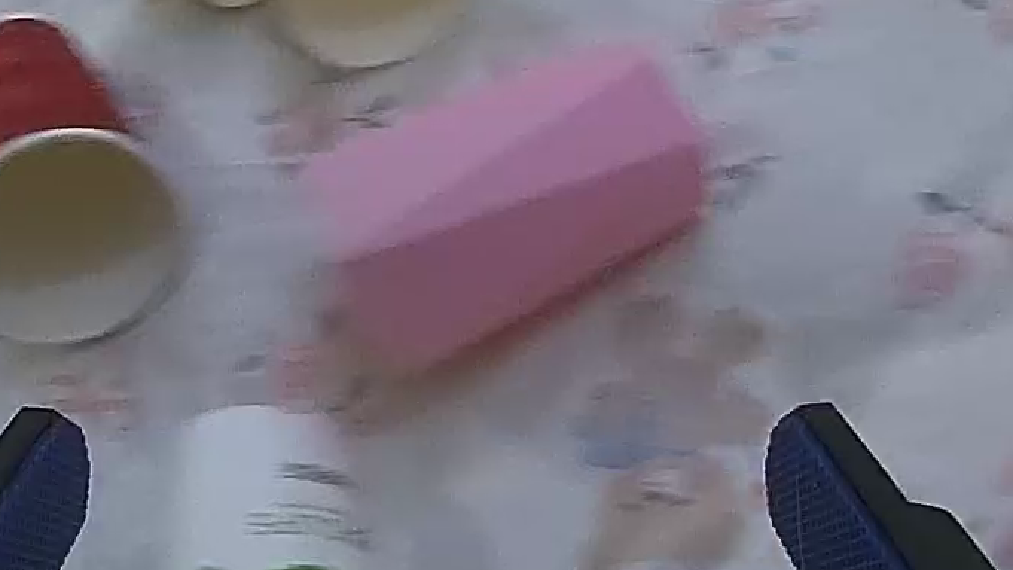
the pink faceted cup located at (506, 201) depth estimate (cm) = 21.9
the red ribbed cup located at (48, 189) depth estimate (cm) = 28.1
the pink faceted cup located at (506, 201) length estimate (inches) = 3.9
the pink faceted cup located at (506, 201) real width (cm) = 6.3
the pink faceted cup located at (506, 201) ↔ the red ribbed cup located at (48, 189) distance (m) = 0.155
